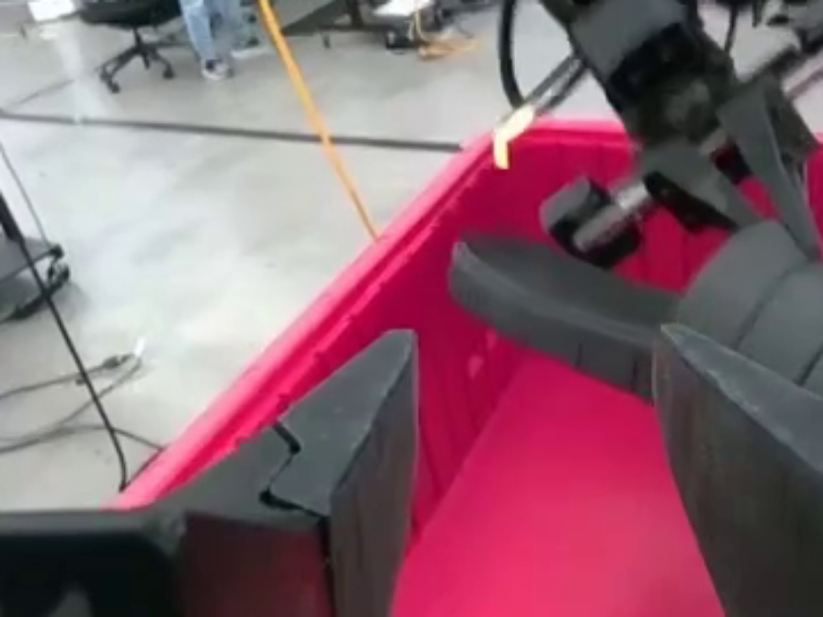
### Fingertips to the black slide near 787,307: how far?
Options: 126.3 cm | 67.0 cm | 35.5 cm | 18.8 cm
18.8 cm

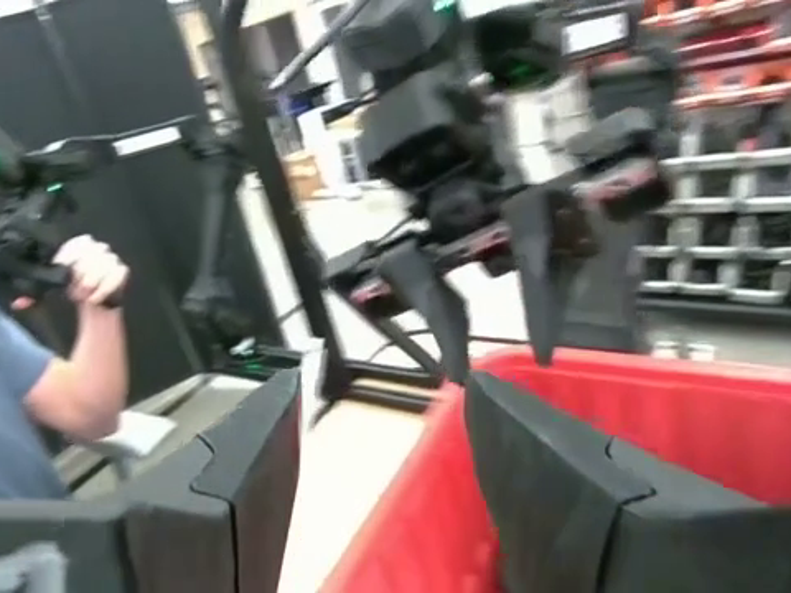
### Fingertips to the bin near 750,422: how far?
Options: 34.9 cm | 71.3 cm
34.9 cm

